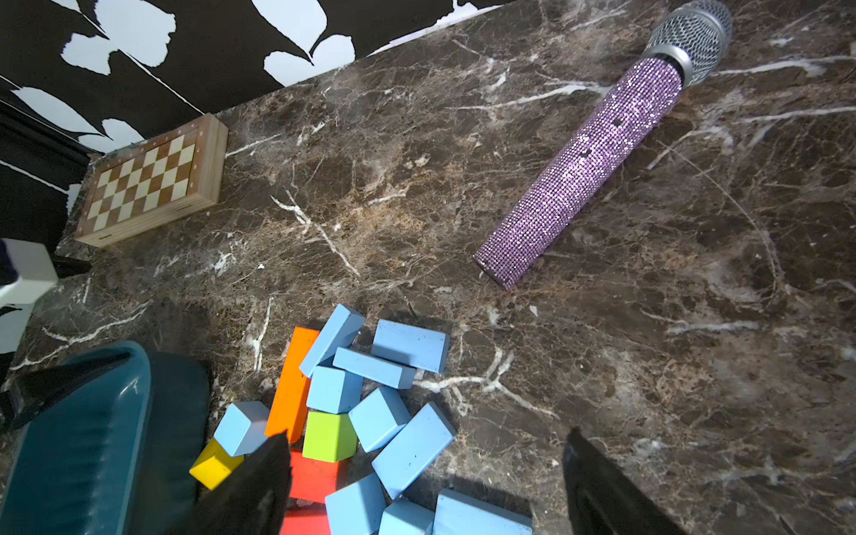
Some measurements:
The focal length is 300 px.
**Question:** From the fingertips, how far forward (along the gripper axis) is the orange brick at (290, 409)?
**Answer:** 0.121 meters

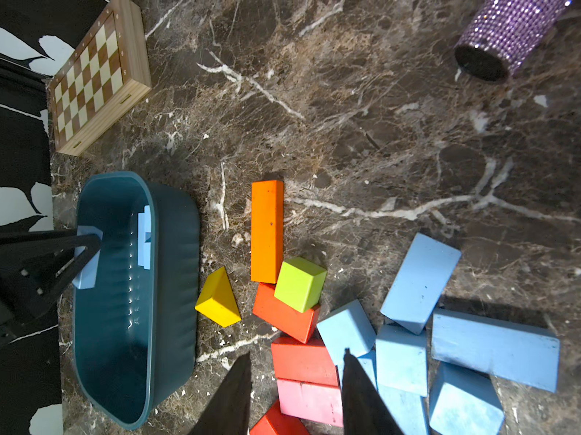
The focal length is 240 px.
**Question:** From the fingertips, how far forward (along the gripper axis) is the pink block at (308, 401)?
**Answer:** 0.059 meters

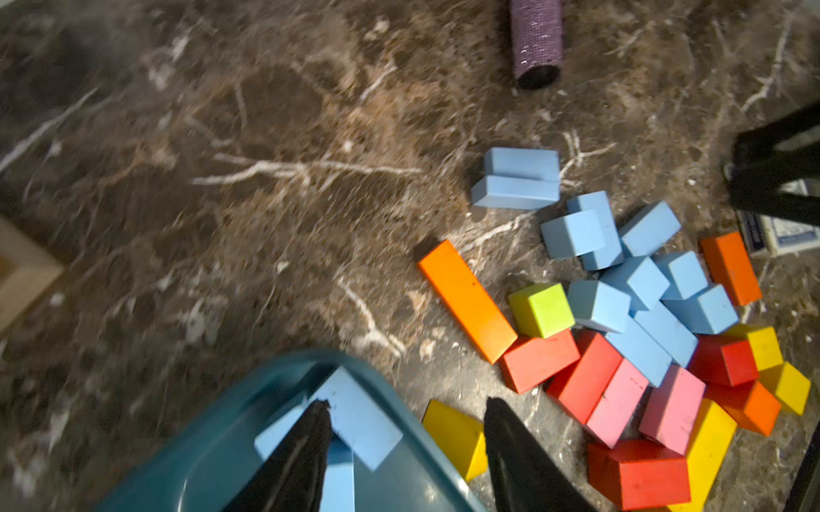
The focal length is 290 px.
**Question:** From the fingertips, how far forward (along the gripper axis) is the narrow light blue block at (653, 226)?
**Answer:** 0.172 meters

